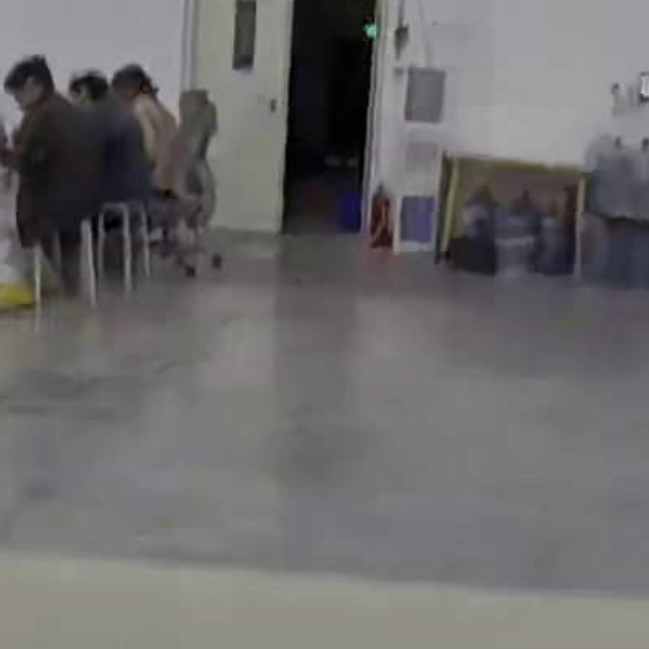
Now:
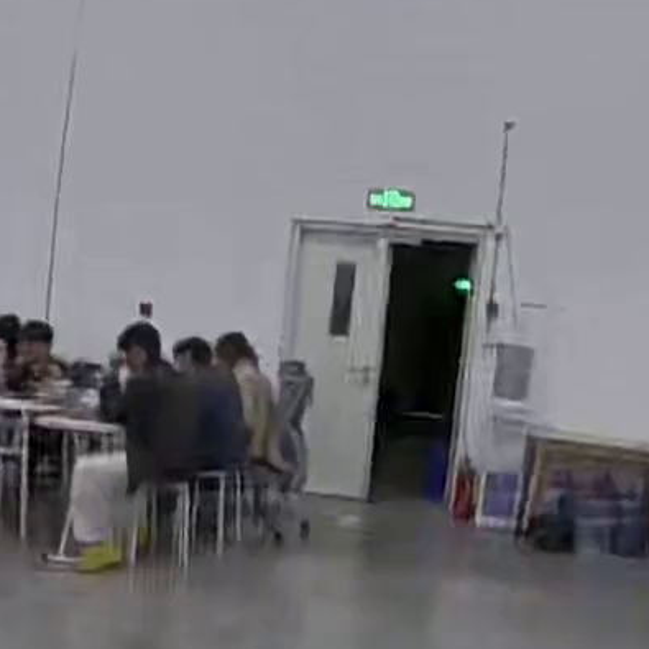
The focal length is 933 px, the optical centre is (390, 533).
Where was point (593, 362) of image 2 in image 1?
[509, 87]
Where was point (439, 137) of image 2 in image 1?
out of view
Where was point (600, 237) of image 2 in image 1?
out of view
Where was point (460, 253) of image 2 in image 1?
out of view
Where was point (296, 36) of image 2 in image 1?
out of view
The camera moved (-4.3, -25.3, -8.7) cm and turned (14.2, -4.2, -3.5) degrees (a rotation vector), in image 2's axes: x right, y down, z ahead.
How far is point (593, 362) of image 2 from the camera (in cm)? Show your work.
Same point in image 1: (509, 87)
Lens distortion: too large to triangulate
Estimated depth ≈ 678.8 cm
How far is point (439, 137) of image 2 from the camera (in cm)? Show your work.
Same point in image 1: out of view, so can't triangulate
Estimated depth ≈ 657.5 cm
